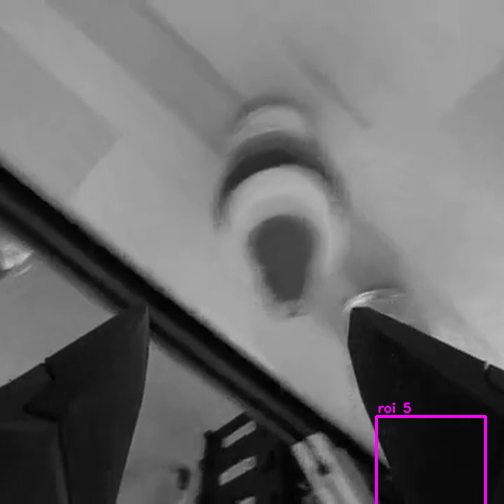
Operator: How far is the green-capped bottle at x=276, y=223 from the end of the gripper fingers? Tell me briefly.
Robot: From the end effector fingertips to the green-capped bottle at x=276, y=223 it is 25 millimetres.
